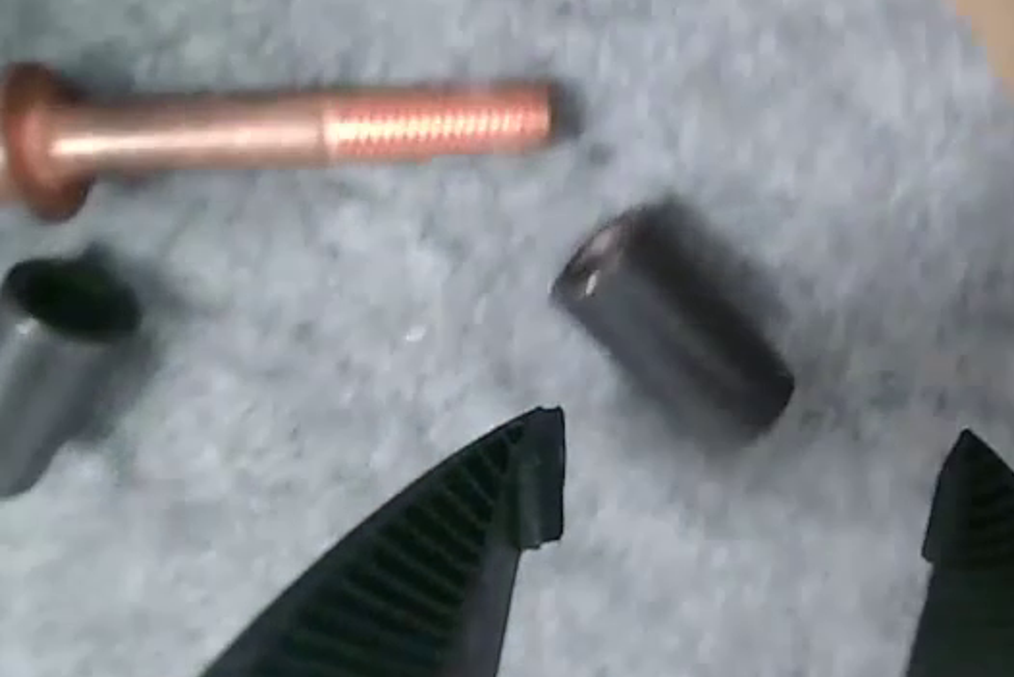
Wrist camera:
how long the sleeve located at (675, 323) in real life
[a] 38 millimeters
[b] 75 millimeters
a
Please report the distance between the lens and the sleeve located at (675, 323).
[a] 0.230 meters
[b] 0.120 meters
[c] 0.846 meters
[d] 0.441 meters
b
